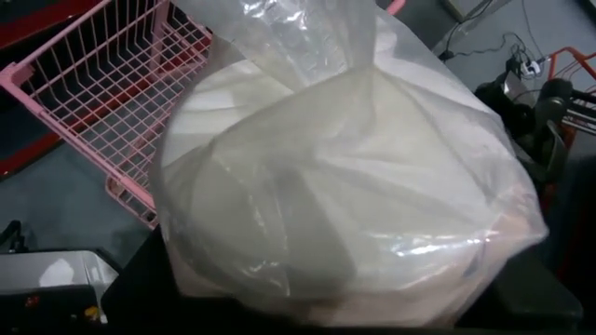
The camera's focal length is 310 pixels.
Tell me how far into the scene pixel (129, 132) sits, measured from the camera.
1.153 m.

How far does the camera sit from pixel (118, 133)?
1.116 m.

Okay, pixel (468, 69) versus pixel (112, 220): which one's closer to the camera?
Pixel (112, 220).

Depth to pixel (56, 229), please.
0.982 m.

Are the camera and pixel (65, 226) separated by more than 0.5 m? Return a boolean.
True

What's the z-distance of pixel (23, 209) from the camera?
0.962 m.

